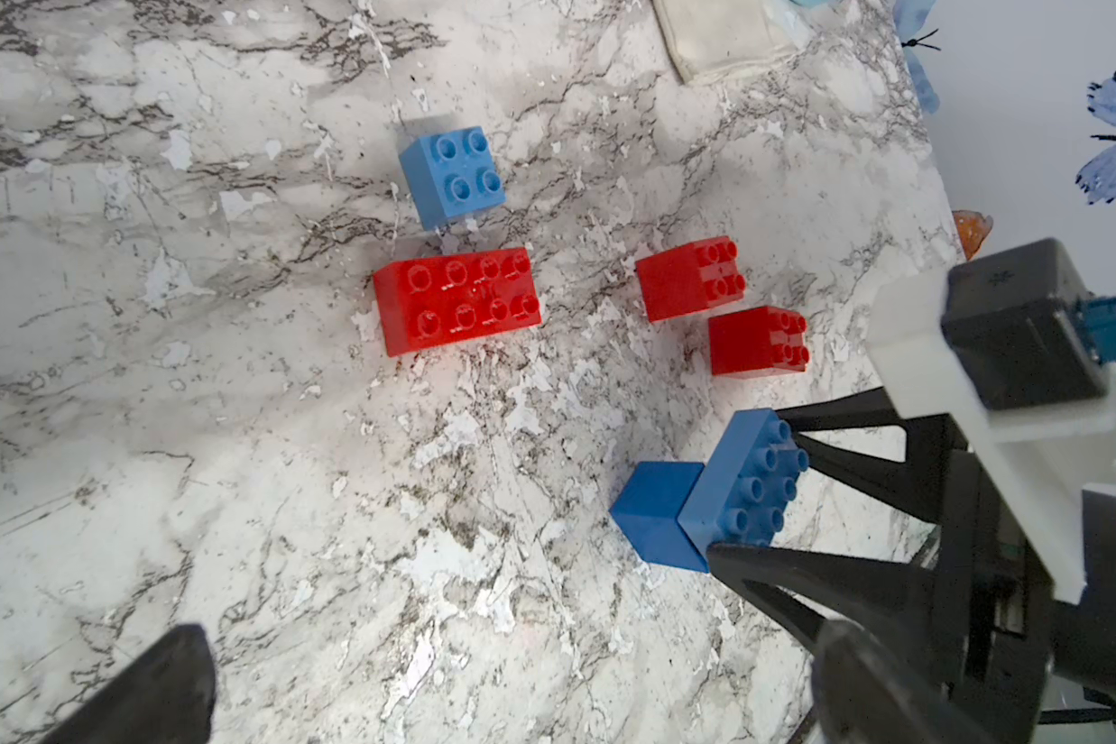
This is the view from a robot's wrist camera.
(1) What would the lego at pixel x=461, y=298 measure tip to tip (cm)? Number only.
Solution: 6.5
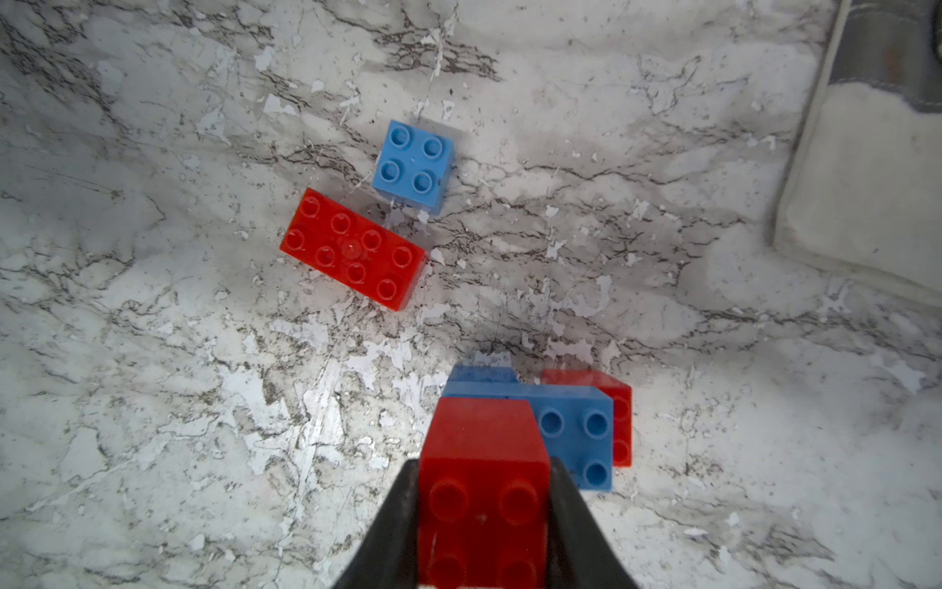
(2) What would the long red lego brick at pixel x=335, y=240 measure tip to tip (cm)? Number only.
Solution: 6.6
